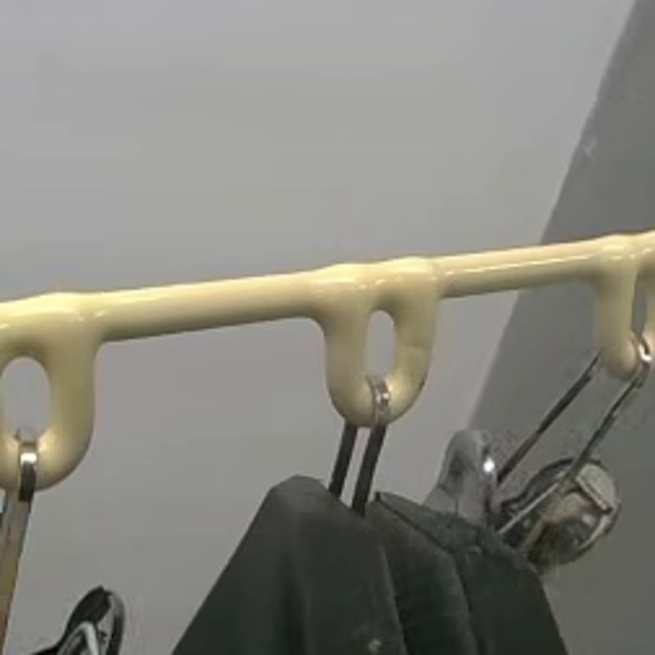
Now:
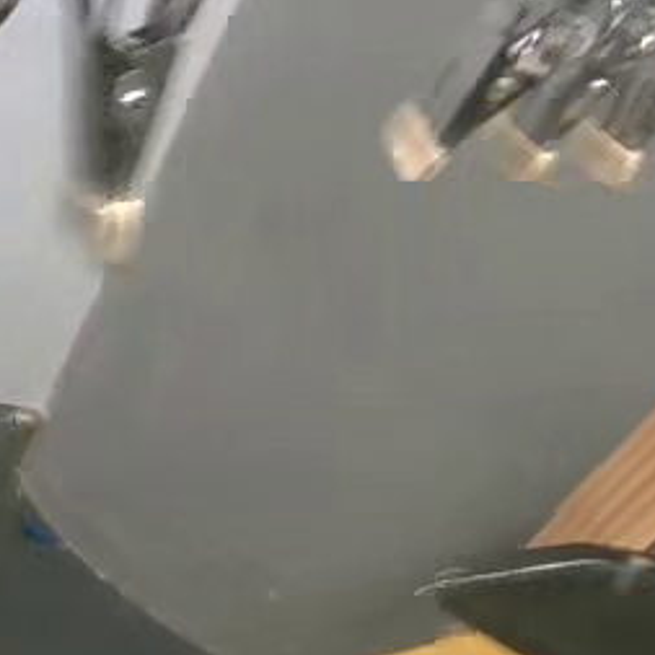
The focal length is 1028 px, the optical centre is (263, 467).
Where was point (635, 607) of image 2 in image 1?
on the gripper
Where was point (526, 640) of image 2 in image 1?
on the gripper
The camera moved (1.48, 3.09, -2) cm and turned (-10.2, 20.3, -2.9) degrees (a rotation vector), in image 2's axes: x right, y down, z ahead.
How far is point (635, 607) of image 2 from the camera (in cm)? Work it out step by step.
Same point in image 1: it moves with the camera, so can't triangulate
Depth ≈ 9.9 cm
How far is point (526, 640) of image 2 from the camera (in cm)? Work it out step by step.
Same point in image 1: it moves with the camera, so can't triangulate
Depth ≈ 10.8 cm
